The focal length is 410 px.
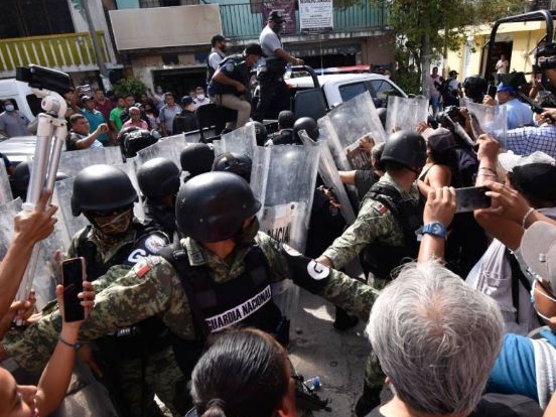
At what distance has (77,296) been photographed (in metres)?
1.51

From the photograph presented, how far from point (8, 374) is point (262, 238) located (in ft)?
3.61

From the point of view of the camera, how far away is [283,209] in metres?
2.71

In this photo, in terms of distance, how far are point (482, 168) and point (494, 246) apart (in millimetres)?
475

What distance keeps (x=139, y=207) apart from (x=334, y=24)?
14666 mm

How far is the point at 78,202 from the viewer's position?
2.28m

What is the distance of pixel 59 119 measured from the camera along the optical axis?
1593 mm

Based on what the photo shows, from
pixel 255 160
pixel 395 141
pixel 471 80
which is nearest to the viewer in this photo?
pixel 395 141

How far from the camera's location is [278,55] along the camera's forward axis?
5.90 m

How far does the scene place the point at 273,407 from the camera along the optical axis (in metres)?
1.05

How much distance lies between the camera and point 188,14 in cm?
1564

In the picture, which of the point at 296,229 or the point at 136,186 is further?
the point at 136,186

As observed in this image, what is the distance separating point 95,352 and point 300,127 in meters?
2.88

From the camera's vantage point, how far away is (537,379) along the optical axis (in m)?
1.07

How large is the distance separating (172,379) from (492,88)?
15.1 feet

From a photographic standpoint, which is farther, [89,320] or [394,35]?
[394,35]

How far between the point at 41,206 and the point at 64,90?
47 centimetres

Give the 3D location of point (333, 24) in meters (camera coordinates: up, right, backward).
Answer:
(7.10, 2.19, -15.80)

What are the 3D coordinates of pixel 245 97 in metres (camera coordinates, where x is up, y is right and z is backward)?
(1.64, -0.46, -6.14)

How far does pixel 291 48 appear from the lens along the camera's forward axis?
54.2 feet

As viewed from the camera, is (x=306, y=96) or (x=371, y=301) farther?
(x=306, y=96)

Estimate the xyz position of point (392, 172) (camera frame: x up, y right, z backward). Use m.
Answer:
(0.22, 0.70, -2.47)

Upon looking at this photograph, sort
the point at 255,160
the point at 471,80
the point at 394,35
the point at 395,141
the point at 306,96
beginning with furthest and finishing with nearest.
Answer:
the point at 394,35, the point at 306,96, the point at 471,80, the point at 255,160, the point at 395,141
